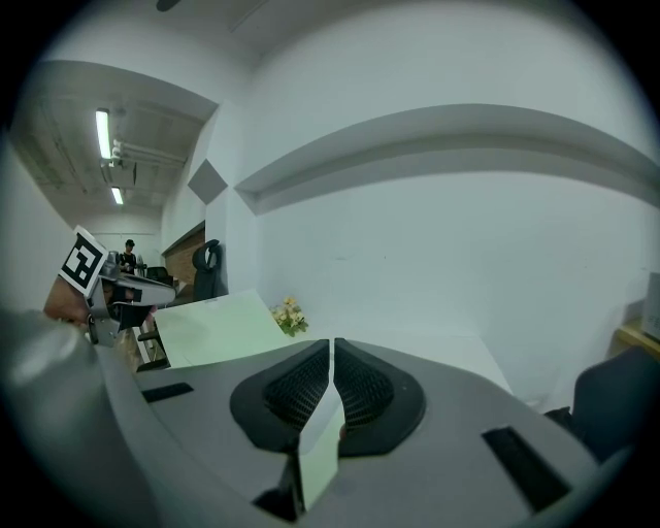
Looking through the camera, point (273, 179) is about 0.75 m away.
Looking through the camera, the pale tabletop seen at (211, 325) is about 0.33 m away.
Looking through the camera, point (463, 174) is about 0.39 m away.
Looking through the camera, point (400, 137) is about 0.45 m away.
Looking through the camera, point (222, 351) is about 0.31 m away.
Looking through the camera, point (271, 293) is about 0.86 m away.
